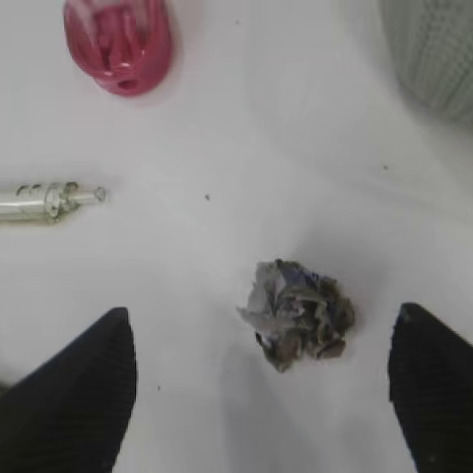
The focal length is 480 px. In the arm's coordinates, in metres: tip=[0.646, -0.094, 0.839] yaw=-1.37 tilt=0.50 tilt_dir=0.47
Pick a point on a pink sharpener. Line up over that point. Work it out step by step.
Pink sharpener: at (118, 38)
Going straight down, the gripper lands at: (270, 304)
Error right in the picture ≈ -0.057 m
Error up in the picture ≈ 0.094 m
Picture right, in the arm's axes = (cos(yaw), sin(yaw)) = (cos(-1.37), sin(-1.37)) = (0.199, -0.980)
Picture up, in the arm's axes = (-sin(yaw), cos(yaw)) = (0.980, 0.199)
Move = error right × picture right + error up × picture up = -0.057 × (0.199, -0.980) + 0.094 × (0.980, 0.199) = (0.081, 0.075) m
Goal = tip + move = (0.646, -0.094) + (0.081, 0.075) = (0.727, -0.019) m
Length of the move = √(0.081² + 0.075²) = 0.110 m
Lined up to begin with (within 0.02 m)? 0.110 ≥ 0.02, so no
